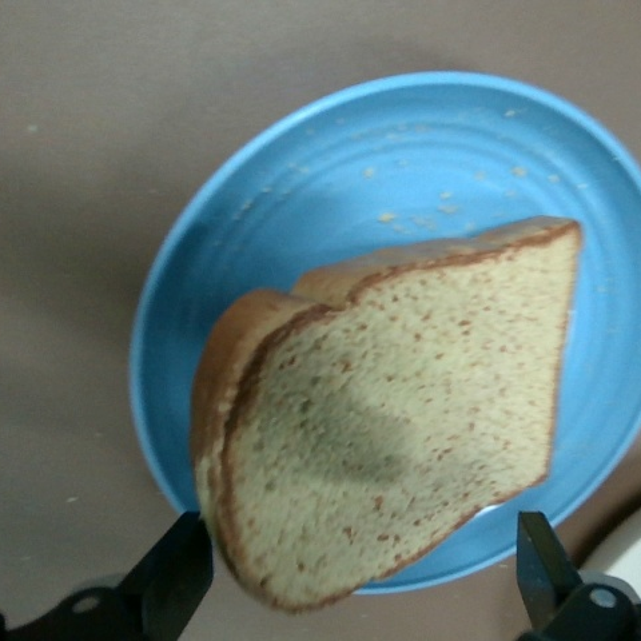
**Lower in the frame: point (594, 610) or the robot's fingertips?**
Point (594, 610)

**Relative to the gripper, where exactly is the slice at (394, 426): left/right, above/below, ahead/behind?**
Right by 9 mm, then up by 33 mm, then back by 7 mm

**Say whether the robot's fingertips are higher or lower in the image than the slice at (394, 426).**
Lower

